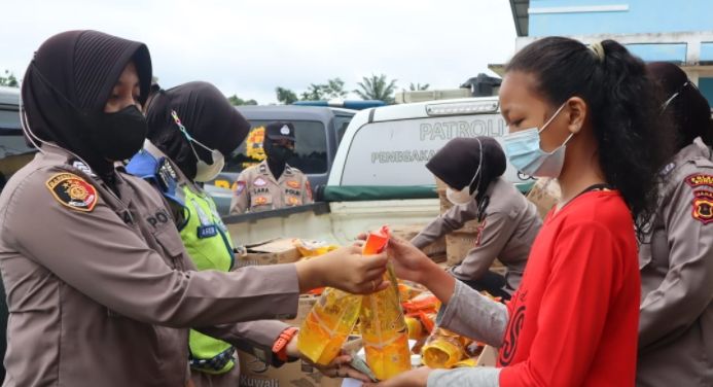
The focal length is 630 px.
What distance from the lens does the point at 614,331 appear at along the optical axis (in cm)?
137

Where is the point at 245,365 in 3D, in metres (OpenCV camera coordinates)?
(-0.53, 0.82, 3.01)

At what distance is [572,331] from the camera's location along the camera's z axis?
1286 millimetres

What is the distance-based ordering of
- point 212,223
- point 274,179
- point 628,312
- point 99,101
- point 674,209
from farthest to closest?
point 274,179, point 212,223, point 674,209, point 99,101, point 628,312

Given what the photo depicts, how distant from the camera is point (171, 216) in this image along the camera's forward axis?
2.05 meters

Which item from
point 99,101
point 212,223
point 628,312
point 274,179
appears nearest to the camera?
point 628,312

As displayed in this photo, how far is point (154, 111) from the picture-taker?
2.71m

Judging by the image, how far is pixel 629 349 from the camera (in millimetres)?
1381

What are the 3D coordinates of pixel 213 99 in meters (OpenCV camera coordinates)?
(-0.62, -0.41, 2.74)

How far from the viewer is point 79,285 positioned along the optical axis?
145 centimetres

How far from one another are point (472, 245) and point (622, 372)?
3.28m

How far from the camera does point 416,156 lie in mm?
5707

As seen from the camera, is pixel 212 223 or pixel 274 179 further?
pixel 274 179

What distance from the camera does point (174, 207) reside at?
7.59 feet

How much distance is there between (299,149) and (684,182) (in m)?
7.07

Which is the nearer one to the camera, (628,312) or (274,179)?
(628,312)

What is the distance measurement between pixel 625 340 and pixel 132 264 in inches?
44.4

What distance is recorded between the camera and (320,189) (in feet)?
17.8

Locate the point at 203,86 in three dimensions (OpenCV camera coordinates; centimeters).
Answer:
(-67, -46, 275)

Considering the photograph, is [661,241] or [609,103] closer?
[609,103]

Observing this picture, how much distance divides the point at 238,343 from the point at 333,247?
1699mm

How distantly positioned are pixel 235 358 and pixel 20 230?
1301 millimetres

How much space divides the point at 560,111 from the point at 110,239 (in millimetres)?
1089
